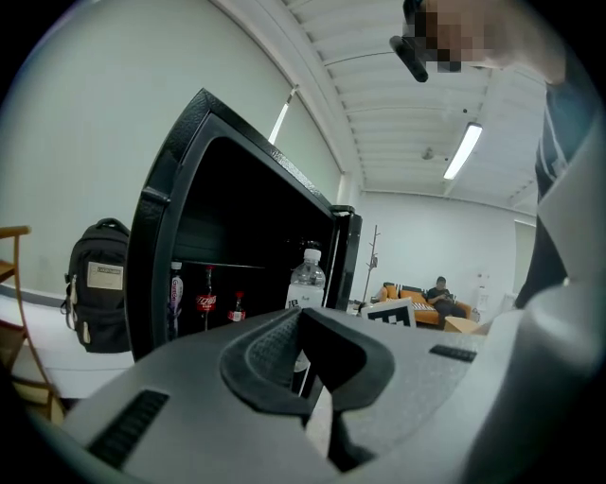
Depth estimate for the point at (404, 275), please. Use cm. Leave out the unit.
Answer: 272.6
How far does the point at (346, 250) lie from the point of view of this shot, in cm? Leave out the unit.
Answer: 35.7
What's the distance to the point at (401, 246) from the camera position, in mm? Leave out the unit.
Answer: 2877
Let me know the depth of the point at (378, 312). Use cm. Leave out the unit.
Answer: 15.7
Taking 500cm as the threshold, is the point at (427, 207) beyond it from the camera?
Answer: no
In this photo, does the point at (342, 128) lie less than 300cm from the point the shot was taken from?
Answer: yes
